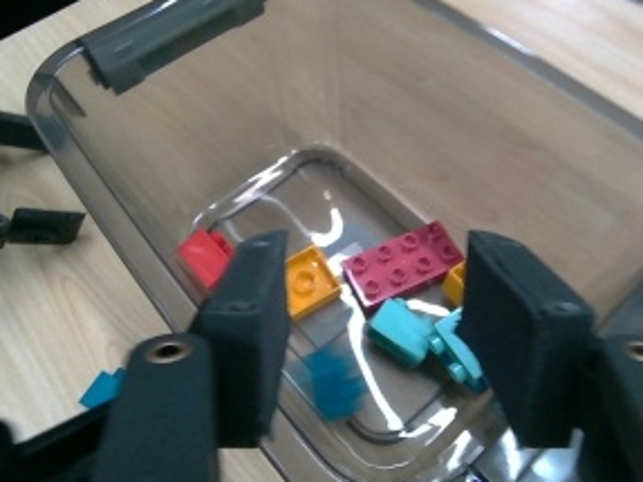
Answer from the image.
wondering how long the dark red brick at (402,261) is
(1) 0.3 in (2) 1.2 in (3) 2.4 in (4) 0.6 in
3
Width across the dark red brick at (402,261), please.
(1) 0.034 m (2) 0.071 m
1
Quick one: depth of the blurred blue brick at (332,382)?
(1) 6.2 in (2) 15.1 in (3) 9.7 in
3
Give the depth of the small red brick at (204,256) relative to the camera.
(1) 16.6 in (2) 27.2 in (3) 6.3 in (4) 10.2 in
4
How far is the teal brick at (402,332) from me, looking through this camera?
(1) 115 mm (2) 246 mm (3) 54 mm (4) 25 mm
2
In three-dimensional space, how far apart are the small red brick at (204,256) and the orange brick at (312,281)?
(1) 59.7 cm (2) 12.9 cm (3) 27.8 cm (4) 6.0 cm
4
